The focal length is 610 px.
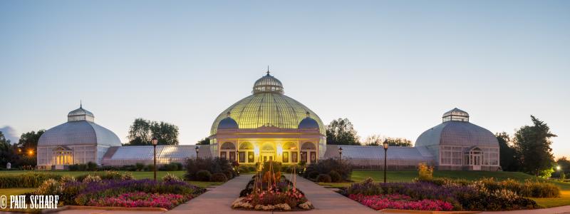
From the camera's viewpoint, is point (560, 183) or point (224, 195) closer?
point (224, 195)

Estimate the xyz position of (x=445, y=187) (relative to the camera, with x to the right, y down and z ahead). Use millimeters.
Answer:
(8200, 4091, 30984)

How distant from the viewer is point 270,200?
24.7 m

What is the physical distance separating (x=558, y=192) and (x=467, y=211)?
13595mm

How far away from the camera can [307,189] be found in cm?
3816

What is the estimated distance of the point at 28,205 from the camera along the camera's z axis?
973 inches

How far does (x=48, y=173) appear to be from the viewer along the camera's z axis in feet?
141

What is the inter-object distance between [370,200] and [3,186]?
964 inches

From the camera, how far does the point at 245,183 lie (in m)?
45.8

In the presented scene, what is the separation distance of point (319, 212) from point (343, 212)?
3.16 ft

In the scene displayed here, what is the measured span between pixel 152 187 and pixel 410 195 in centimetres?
1237

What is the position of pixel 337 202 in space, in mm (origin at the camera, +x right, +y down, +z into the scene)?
(2422, 4432, 28078)

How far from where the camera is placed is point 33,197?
84.9ft

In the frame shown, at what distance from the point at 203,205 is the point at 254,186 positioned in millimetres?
2810

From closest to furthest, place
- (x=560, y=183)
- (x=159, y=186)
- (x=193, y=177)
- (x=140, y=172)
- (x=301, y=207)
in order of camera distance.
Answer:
(x=301, y=207) → (x=159, y=186) → (x=193, y=177) → (x=560, y=183) → (x=140, y=172)

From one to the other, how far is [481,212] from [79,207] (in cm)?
1623

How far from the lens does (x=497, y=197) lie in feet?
87.8

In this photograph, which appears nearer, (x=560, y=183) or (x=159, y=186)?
(x=159, y=186)

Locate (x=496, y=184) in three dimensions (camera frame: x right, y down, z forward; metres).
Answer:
(12.43, 4.55, 35.72)

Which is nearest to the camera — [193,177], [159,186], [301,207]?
[301,207]

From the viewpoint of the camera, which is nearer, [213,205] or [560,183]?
[213,205]

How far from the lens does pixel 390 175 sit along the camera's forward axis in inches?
2901

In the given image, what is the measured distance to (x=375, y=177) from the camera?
6681 cm
